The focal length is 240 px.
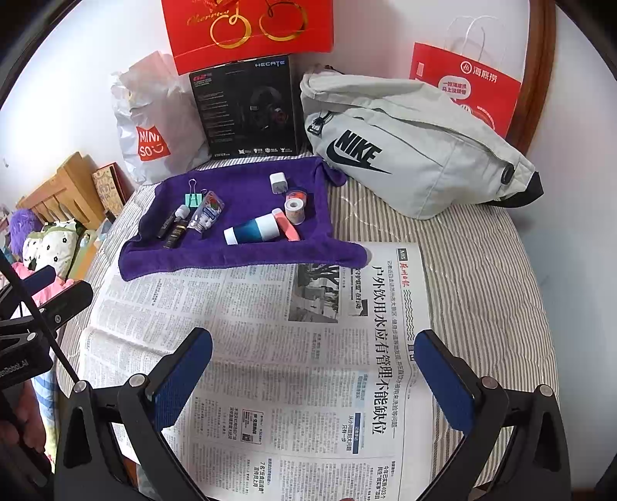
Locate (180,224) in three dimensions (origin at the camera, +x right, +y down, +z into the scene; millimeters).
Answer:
(-234, -67, 365)

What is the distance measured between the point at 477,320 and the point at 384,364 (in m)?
0.15

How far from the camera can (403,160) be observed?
0.30 metres

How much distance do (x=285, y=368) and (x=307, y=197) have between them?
0.27 metres

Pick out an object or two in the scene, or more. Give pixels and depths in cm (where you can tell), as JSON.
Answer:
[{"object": "tape roll", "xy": [294, 210], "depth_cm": 33.9}, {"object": "white charger", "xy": [278, 183], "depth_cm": 39.0}, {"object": "grey Nike bag", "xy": [405, 142], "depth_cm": 29.3}, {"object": "white Miniso bag", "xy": [154, 127], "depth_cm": 33.1}, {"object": "mint binder clip", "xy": [193, 197], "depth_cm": 39.5}, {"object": "clear patterned bottle", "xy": [208, 214]}]

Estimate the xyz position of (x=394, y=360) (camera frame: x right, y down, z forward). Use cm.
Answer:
(8.9, 10.8, 23.5)

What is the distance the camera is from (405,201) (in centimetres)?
34.7

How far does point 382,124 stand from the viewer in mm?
315

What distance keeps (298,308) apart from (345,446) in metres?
0.18

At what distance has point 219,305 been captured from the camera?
0.29 metres

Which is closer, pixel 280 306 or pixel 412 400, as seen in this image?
pixel 412 400

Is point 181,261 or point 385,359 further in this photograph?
point 181,261

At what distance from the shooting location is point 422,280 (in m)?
0.29

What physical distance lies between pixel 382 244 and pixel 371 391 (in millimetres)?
200

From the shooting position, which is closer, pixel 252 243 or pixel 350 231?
pixel 252 243

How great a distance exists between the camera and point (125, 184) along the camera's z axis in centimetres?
66.2

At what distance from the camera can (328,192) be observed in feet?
1.35

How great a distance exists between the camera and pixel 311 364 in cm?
23.9
